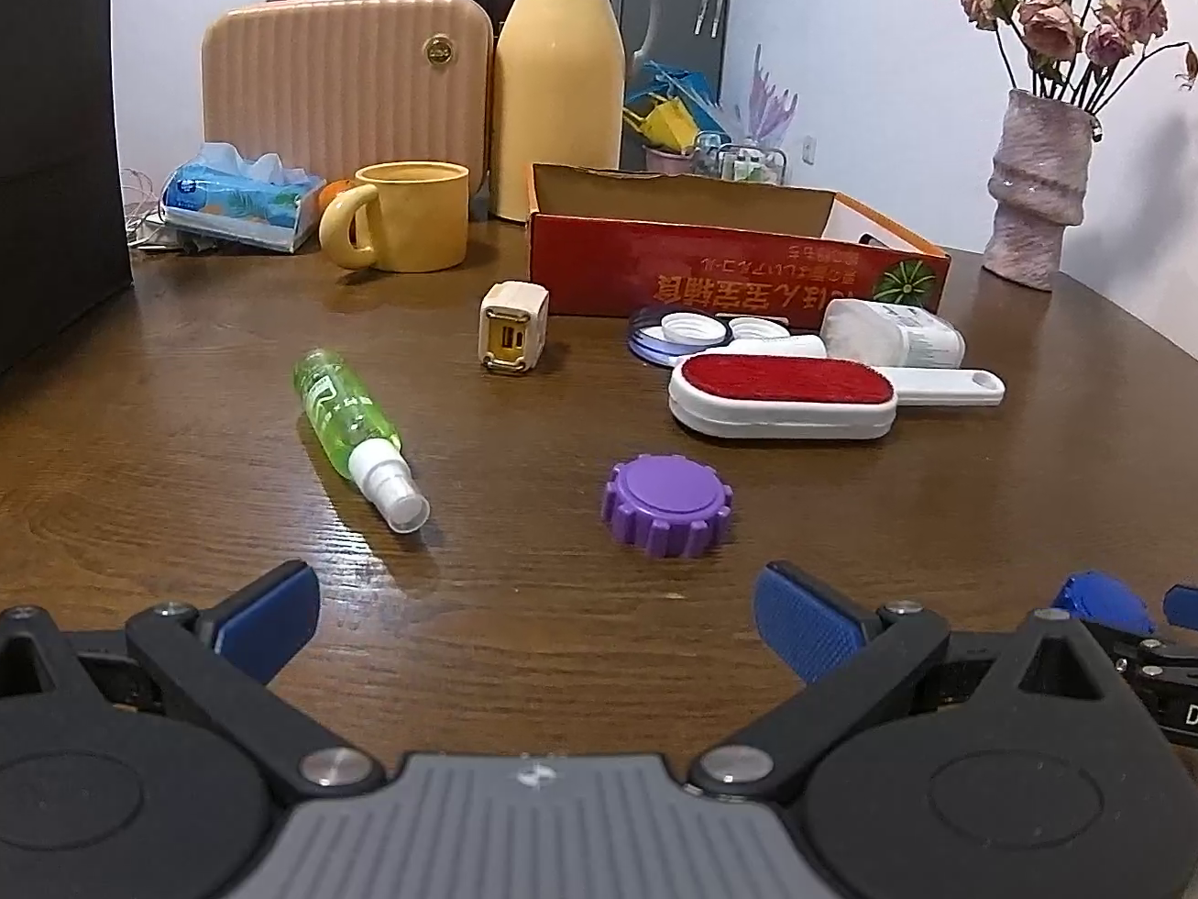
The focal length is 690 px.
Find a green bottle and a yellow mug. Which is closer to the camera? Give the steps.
Green bottle: pixel (356, 434), depth ≈ 28.0 cm
Yellow mug: pixel (406, 215), depth ≈ 51.7 cm
Depths: 28.0 < 51.7
Answer: green bottle
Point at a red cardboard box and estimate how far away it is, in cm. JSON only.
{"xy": [620, 243], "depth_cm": 44.7}
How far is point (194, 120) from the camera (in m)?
2.547
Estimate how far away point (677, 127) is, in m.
2.642
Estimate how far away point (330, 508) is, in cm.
27.7
